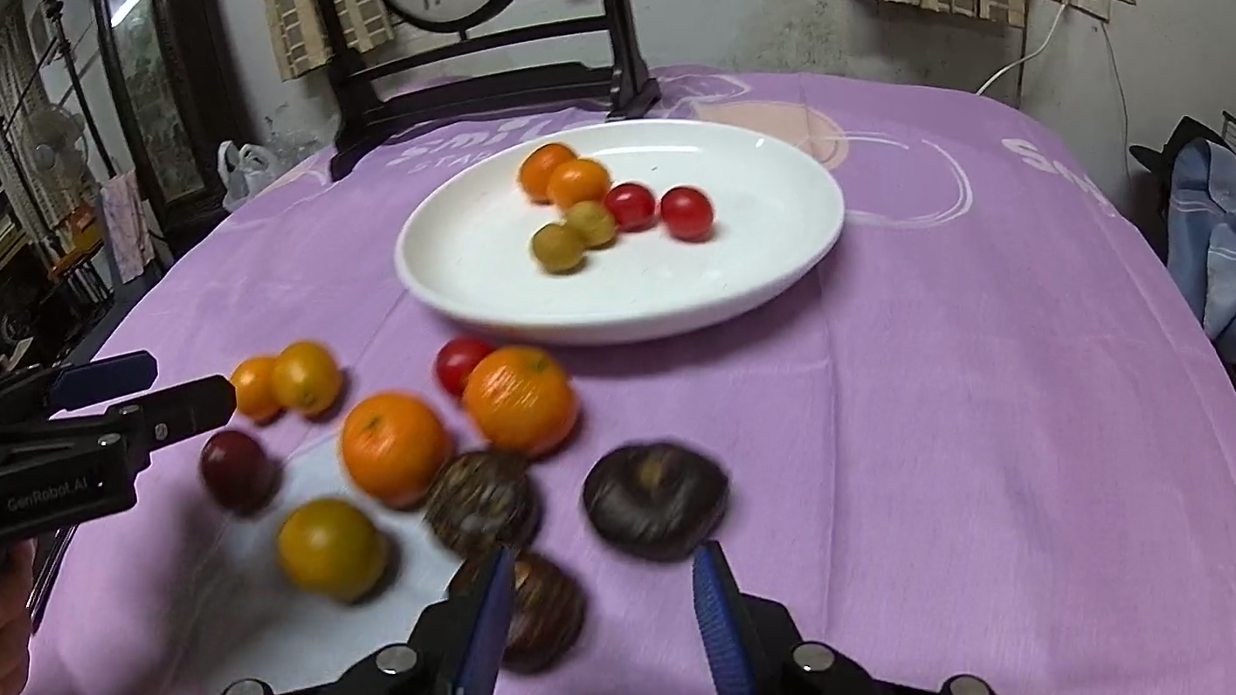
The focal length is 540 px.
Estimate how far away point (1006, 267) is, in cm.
23.1
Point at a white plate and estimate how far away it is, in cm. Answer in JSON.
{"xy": [466, 262], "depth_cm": 30.3}
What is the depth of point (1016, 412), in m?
0.174
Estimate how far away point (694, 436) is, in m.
0.203
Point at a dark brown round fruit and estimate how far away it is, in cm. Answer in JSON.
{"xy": [238, 471], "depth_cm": 19.8}
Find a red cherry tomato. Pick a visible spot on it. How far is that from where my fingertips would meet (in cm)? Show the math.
Where the fingertips would meet: at (612, 569), depth ≈ 12.9 cm
Red cherry tomato: at (685, 207), depth ≈ 27.0 cm
Forward = object depth − fingertip depth = 27.0 − 12.9 = 14.1 cm
Right of the fingertips ≈ 4.0 cm
Down from the fingertips ≈ -15.1 cm
Total distance = √(forward² + right² + down²) = √(14.1² + 4.0² + (-15.1)²) = 21.0 cm
